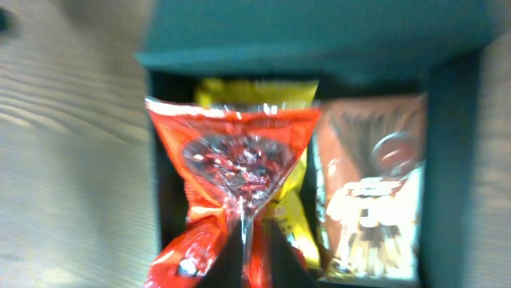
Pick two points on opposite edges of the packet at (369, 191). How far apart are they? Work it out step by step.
True size ≈ 7.1 cm
Endpoints: (317, 191), (421, 191)
Apparent size = 421 − 317 = 104 px
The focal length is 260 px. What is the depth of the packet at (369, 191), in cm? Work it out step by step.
Distance = focal length × true size / apparent size = 260 × 7.1 / 104 = 17.8 cm
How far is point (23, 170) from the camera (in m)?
0.329
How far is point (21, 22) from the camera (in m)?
0.301
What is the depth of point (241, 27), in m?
0.163
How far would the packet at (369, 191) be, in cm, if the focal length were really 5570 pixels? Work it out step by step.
Distance = focal length × true size / apparent size = 5570 × 7.1 / 104 = 380.3 cm
